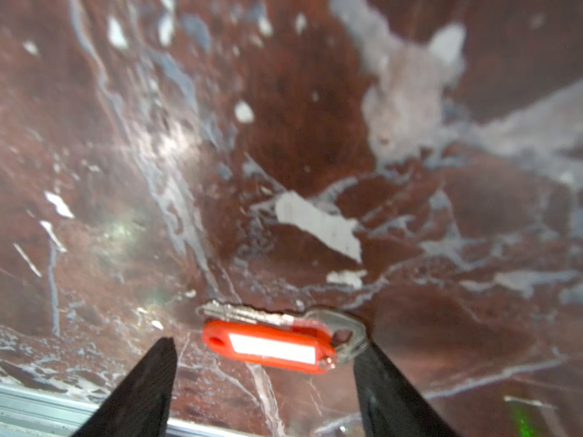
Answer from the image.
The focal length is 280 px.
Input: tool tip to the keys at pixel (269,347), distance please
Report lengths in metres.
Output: Approximately 0.004 metres.
